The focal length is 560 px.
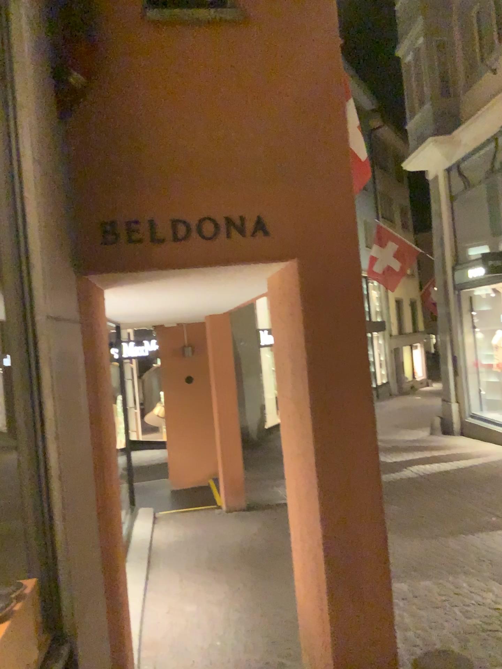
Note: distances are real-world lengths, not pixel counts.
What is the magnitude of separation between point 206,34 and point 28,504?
1.98m

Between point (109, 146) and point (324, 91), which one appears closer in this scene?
point (109, 146)

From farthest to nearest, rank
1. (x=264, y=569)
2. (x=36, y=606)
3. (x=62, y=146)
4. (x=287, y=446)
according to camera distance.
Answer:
(x=264, y=569), (x=287, y=446), (x=62, y=146), (x=36, y=606)

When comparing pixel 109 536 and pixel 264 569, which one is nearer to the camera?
pixel 109 536

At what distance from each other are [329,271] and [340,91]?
2.66 feet

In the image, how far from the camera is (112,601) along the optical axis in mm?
2361

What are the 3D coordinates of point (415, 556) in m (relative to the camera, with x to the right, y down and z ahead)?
(1.43, 1.98, 4.79)

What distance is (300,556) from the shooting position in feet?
9.66

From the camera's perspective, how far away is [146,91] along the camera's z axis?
2336mm

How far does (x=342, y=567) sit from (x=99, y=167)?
6.50ft

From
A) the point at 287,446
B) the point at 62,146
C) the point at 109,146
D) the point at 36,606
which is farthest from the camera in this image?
the point at 287,446

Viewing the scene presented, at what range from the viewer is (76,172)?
2266mm

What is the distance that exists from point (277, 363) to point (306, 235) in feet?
2.36

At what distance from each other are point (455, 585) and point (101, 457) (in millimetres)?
3157

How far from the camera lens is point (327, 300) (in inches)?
95.7

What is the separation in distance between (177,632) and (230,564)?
4.13ft

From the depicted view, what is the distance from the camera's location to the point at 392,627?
2514mm

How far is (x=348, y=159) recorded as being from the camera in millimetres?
2467

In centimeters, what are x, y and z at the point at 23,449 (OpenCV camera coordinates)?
(-71, 38, 174)

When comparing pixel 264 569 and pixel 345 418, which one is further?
pixel 264 569

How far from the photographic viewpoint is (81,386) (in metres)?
1.90

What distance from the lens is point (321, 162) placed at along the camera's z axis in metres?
2.44

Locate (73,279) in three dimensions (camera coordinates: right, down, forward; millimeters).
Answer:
(-676, -182, 2131)
